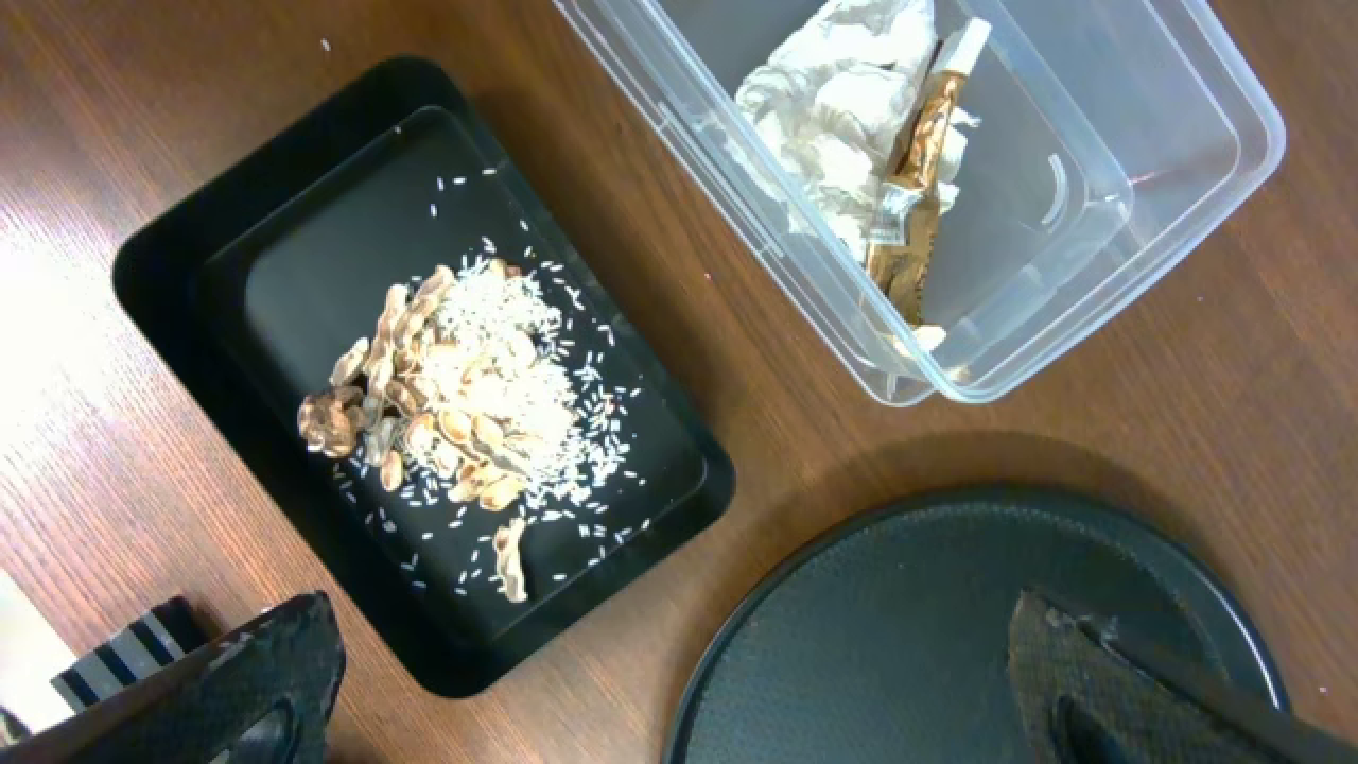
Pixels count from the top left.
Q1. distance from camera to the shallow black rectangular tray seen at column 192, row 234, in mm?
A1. about 339 mm

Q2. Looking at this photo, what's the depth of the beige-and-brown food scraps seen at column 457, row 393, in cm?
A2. about 36.1 cm

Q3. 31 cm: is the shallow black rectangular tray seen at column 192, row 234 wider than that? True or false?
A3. false

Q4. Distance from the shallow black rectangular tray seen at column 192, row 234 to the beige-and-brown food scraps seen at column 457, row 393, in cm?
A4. about 15.0 cm

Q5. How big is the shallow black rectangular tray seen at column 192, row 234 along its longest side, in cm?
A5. about 28.2 cm

